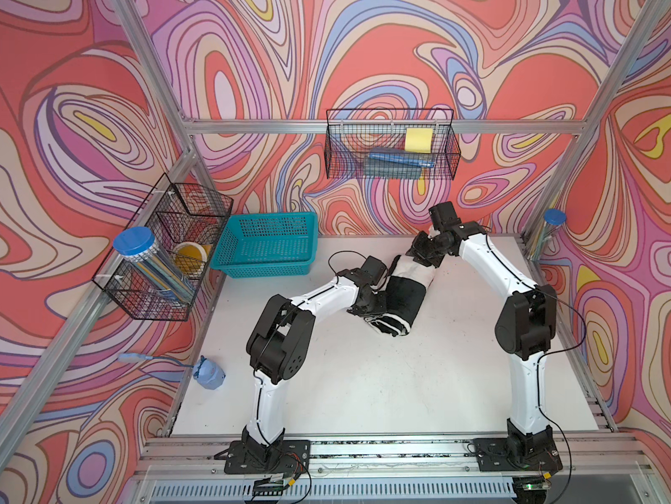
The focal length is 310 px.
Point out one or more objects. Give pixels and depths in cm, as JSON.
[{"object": "teal plastic basket", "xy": [284, 248], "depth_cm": 119.4}, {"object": "aluminium front rail", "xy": [448, 465], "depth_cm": 74.1}]
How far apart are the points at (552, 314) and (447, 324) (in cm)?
43.9
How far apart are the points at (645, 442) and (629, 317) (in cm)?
30.0
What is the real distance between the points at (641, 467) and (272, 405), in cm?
88.1
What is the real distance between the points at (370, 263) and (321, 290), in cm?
20.8
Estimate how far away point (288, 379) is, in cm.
54.8
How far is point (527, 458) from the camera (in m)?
0.68
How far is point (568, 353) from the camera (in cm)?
93.7
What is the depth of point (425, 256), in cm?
86.3
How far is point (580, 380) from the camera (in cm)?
89.1
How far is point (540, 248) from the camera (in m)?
1.14
